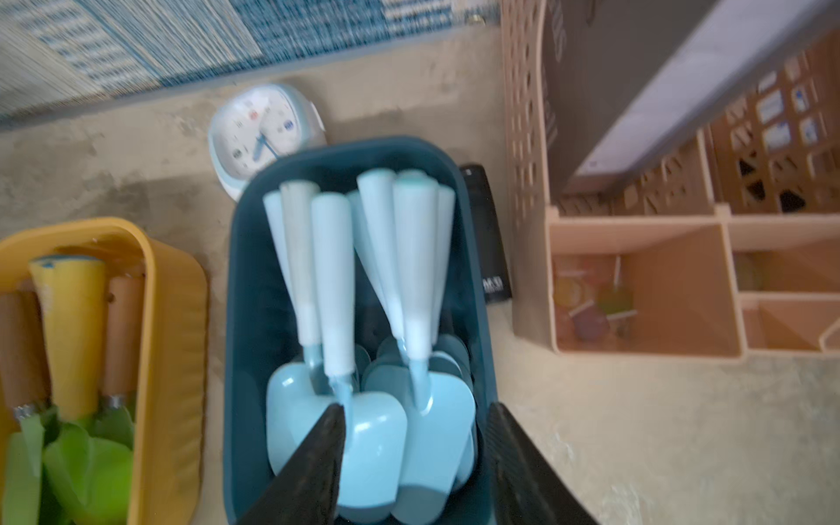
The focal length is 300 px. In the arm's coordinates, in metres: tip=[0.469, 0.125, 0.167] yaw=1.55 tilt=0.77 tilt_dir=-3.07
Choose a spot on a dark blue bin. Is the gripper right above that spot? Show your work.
Dark blue bin: pixel (264, 345)
Going straight down, the gripper lands at: (430, 392)
Gap right in the image: about -0.123 m
Gap up in the image: about 0.026 m
Image right, in the arm's axes = (cos(yaw), sin(yaw)) = (cos(1.55), sin(1.55)) = (0.021, 1.000)
Image up, in the arm's axes = (-sin(yaw), cos(yaw)) = (-1.000, 0.021)
Move = gap right * image right + gap up * image up = -0.123 * (0.021, 1.000) + 0.026 * (-1.000, 0.021) = (-0.029, -0.122) m
New position = tip + move = (0.469, 0.125) + (-0.029, -0.122) = (0.440, 0.003) m
Length of the move = sqrt((-0.029)^2 + (-0.122)^2) = 0.125 m
Lined up (within 0.02 m)? 0.125 >= 0.02, so no
